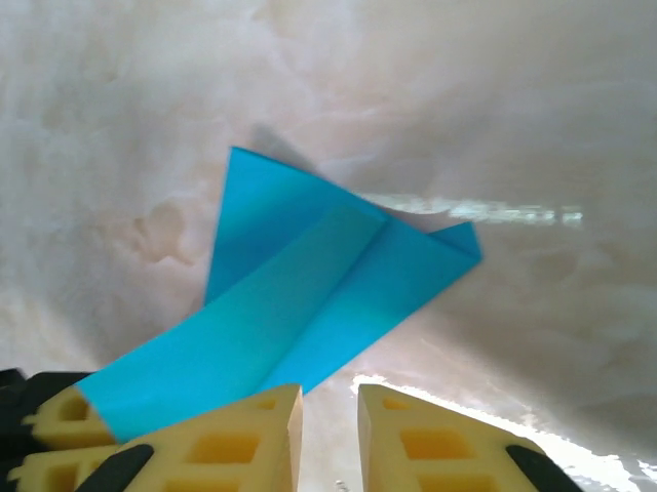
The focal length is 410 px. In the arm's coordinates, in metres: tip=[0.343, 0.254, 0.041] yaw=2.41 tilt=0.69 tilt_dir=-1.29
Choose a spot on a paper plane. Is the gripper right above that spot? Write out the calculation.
Paper plane: at (298, 288)
Going straight down, the gripper lands at: (393, 360)
Gap right in the image: about -0.027 m
Gap up in the image: about 0.021 m
Image right, in the arm's axes = (cos(yaw), sin(yaw)) = (cos(2.41), sin(2.41)) = (-0.744, 0.668)
Image up, in the arm's axes = (-sin(yaw), cos(yaw)) = (-0.668, -0.744)
Move = gap right * image right + gap up * image up = -0.027 * (-0.744, 0.668) + 0.021 * (-0.668, -0.744) = (0.006, -0.034) m
Target = tip + move = (0.343, 0.254) + (0.006, -0.034) = (0.349, 0.220) m
Distance to move = sqrt(0.006^2 + (-0.034)^2) = 0.035 m
Lined up (within 0.02 m)? 0.035 >= 0.02, so no
